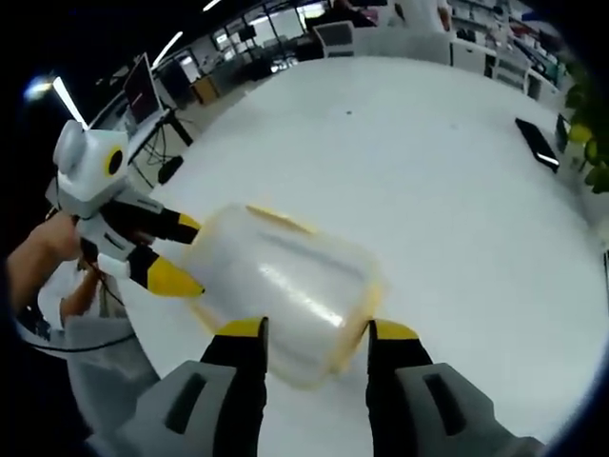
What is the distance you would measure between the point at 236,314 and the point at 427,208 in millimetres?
252

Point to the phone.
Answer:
(538, 142)

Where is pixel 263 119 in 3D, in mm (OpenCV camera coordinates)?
(-124, -280, 438)

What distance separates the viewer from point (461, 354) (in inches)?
4.89

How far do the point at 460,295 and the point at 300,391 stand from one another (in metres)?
0.183

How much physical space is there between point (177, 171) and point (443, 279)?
62.2 cm

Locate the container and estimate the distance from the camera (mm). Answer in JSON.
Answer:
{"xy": [286, 286], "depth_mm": 203}

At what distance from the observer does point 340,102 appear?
38.4 centimetres

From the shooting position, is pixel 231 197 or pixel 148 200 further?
pixel 231 197

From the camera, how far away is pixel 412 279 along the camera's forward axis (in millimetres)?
177

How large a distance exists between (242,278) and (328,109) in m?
0.375

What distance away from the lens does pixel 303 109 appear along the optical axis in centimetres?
40.5

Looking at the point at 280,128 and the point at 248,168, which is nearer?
the point at 248,168

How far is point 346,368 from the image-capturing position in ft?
0.503

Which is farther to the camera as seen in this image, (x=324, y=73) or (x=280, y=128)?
(x=324, y=73)

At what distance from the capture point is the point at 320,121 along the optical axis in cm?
35.8

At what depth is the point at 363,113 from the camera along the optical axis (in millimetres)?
339

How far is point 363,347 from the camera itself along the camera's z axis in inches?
6.45

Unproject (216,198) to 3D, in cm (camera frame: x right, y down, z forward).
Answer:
(-16.9, -5.8, 32.3)
